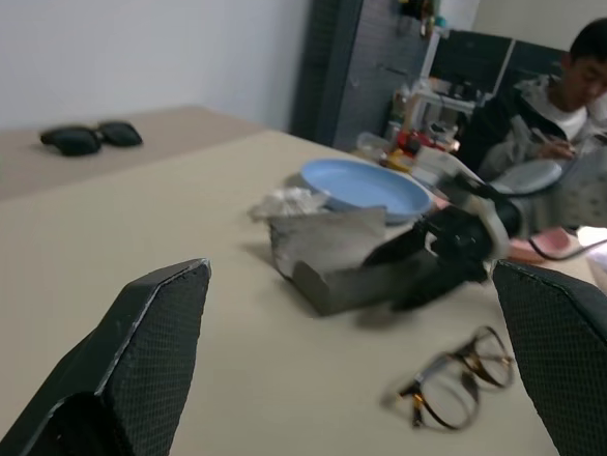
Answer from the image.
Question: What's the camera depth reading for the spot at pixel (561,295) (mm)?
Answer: Around 73 millimetres.

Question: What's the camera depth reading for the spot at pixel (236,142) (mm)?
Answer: Around 775 millimetres.

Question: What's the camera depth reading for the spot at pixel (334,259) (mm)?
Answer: Around 413 millimetres.

